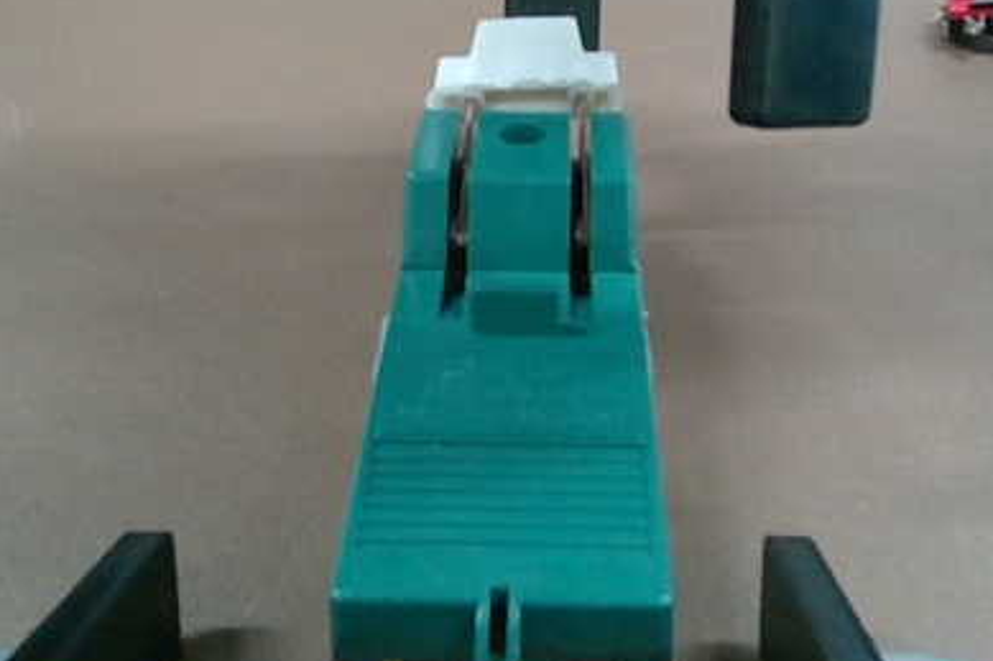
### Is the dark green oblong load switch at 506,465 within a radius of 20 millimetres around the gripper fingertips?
No.

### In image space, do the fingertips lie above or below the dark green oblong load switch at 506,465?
Below.

